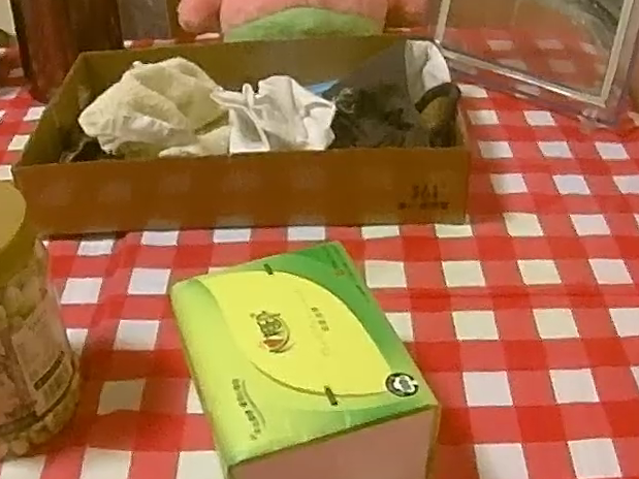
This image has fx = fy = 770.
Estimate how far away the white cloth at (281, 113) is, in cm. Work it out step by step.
Actual size ≈ 8.2 cm
Edges: (229, 115), (334, 111)
Size in pixels = √((334 - 229)² + (115 - 111)²) = 105 px
Distance = focal length × actual size / size in pixels = 770 × 8.2 / 105 = 60.1 cm
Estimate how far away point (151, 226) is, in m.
0.574
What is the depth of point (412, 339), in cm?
47.9
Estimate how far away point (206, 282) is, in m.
0.406
